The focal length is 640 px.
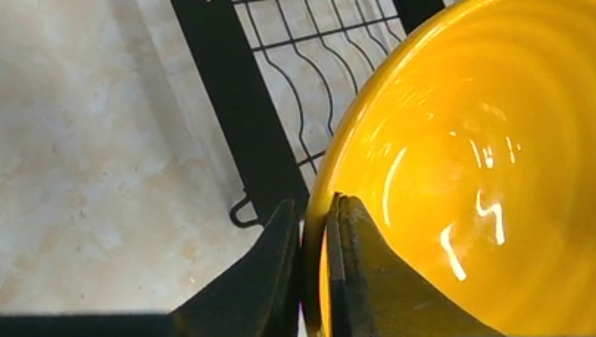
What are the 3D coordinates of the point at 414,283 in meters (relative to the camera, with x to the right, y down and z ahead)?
(0.017, 0.017, 0.094)

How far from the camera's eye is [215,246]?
422 millimetres

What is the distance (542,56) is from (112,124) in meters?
0.28

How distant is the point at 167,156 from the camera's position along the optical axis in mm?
414

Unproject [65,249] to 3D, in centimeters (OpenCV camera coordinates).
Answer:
(-12.6, 4.3, 35.2)

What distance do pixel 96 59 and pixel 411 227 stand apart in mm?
274

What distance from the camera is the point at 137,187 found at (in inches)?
15.46

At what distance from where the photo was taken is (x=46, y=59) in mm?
370

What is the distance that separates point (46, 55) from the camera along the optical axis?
371mm

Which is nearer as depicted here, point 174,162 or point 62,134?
point 62,134

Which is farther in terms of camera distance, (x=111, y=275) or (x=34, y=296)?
(x=111, y=275)

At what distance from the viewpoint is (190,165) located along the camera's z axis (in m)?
0.42

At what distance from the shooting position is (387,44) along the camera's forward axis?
2.084ft

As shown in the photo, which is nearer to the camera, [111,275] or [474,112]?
[474,112]

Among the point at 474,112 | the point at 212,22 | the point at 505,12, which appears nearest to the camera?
the point at 505,12

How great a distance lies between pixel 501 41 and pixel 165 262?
0.906 ft

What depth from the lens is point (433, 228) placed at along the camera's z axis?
19.3 centimetres

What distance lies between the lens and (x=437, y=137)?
0.19m

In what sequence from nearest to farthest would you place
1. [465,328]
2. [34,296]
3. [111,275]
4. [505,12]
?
[465,328] → [505,12] → [34,296] → [111,275]

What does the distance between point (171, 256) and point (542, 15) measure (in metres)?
0.29

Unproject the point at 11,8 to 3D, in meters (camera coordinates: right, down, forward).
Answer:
(-0.164, -0.092, 0.364)

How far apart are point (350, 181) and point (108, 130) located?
0.26 m

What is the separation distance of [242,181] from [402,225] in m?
0.28
